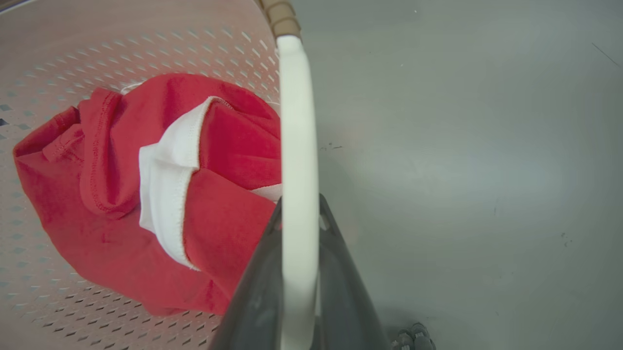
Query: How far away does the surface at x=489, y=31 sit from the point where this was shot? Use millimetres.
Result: 314
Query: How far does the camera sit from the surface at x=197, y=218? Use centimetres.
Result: 11.8
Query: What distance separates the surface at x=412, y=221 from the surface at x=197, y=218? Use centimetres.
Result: 28.9
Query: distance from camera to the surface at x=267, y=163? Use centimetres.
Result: 15.9
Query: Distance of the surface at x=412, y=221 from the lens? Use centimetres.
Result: 32.9
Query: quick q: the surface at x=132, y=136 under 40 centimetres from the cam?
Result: Yep.
